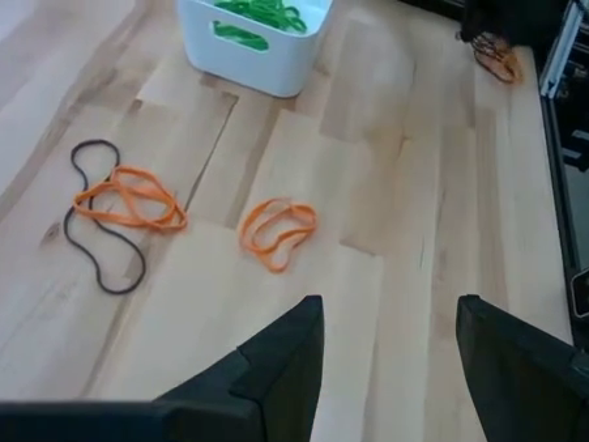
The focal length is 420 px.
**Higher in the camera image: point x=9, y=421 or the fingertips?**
The fingertips

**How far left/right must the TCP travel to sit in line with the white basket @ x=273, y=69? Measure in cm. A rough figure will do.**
9 to the left

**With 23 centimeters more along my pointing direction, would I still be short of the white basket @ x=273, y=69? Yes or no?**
Yes

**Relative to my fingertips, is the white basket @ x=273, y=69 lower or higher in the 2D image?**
Higher

